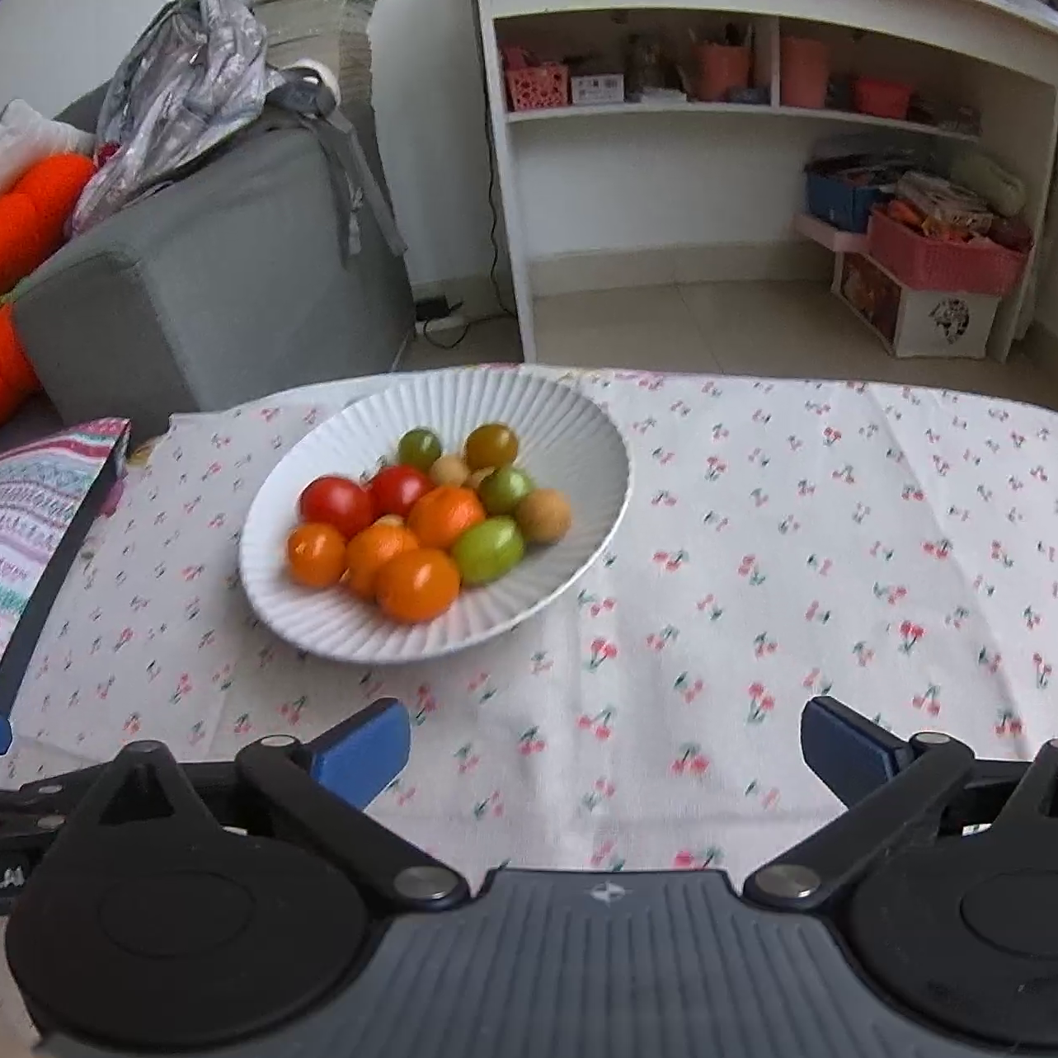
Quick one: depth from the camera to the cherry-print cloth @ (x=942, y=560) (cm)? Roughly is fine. Approximately 31 centimeters
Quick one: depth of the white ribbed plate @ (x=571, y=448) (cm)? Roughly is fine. Approximately 34 centimeters
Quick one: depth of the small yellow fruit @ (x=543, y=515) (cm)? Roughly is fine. Approximately 28 centimeters
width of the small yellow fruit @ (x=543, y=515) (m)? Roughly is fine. Approximately 0.03 meters
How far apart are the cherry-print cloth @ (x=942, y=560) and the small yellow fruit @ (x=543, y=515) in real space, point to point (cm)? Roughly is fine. Approximately 22 centimeters
